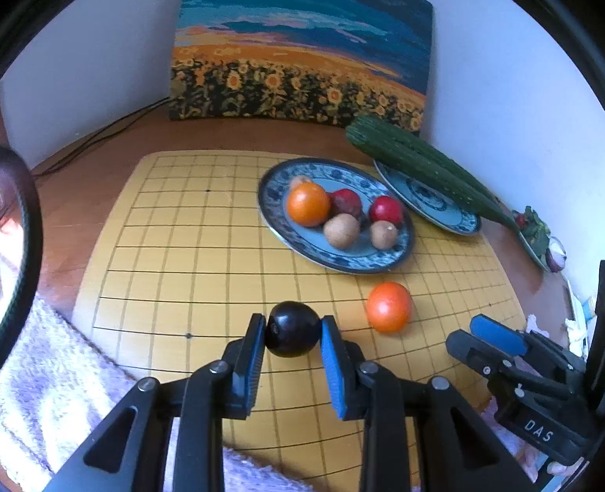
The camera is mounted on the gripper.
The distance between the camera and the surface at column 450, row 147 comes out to 46.5 centimetres.
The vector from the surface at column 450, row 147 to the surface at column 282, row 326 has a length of 58.8 centimetres.
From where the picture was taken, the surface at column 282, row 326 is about 10.4 centimetres away.
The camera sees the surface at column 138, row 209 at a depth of 17.0 centimetres.
